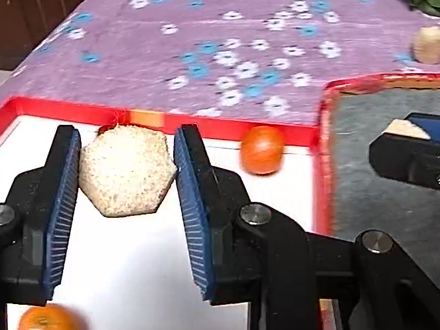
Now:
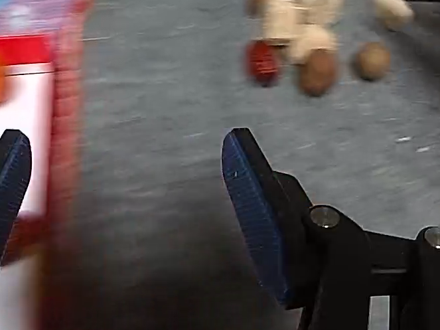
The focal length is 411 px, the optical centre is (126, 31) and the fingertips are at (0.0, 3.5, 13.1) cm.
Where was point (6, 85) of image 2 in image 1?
[279, 160]
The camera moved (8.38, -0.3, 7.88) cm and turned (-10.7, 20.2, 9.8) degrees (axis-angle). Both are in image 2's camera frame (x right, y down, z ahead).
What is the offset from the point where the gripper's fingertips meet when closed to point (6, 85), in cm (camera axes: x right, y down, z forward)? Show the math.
Match in image 1: (279, 160)
Lens distortion: too large to triangulate
Depth by eye ≈ 21.7 cm
Right of the camera ≈ -6.6 cm
Down from the camera ≈ 3.0 cm
From the fingertips = (right, down, depth) - fingertips = (-6.6, 3.0, 21.7) - (0.0, 3.5, 13.1) = (-6.6, -0.5, 8.6) cm
Would closing now pinch that exact spot? no
